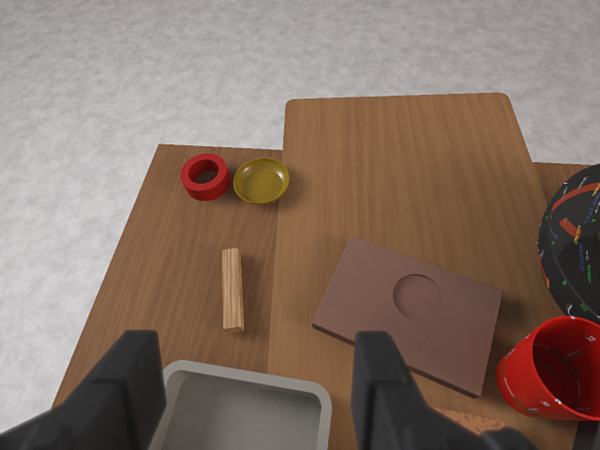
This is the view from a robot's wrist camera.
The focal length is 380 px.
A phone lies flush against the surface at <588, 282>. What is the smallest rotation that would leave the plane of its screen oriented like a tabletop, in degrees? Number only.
0
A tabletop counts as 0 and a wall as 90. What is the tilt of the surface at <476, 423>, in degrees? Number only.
0
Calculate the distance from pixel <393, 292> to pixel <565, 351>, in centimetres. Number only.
12.6
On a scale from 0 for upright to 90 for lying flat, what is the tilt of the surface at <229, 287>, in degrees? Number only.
90
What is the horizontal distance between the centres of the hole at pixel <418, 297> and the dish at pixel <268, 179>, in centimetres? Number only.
19.0
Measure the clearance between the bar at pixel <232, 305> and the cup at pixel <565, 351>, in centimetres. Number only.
20.1
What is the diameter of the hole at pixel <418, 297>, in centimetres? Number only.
4.1
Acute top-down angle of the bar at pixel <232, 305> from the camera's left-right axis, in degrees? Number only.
83
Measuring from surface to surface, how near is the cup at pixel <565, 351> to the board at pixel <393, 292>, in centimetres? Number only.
0.9
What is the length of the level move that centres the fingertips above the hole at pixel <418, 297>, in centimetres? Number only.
13.2
